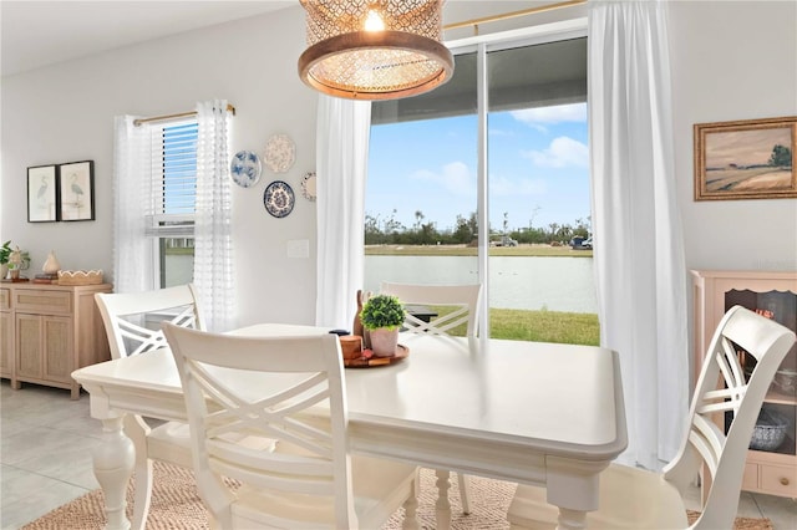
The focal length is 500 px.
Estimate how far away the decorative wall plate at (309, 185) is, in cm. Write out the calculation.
Opposite edges: (309, 172), (309, 201)
Real span ~ 19.3 cm
Span in pixels = 201 - 172 = 29 px
Distance from the camera = focal length * real span / span in pixels = 500 * 19.3 / 29 = 332.8 cm
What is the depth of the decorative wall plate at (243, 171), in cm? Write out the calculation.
Opposite edges: (245, 150), (245, 188)
Real span ~ 26.5 cm
Span in pixels = 188 - 150 = 38 px
Distance from the camera = focal length * real span / span in pixels = 500 * 26.5 / 38 = 348.7 cm
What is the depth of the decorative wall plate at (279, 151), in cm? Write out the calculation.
Opposite edges: (279, 133), (279, 173)
Real span ~ 27.4 cm
Span in pixels = 173 - 133 = 40 px
Distance from the camera = focal length * real span / span in pixels = 500 * 27.4 / 40 = 342.5 cm
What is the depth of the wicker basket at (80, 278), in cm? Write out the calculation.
Opposite edges: (57, 277), (103, 277)
Real span ~ 36.4 cm
Span in pixels = 103 - 57 = 46 px
Distance from the camera = focal length * real span / span in pixels = 500 * 36.4 / 46 = 395.7 cm
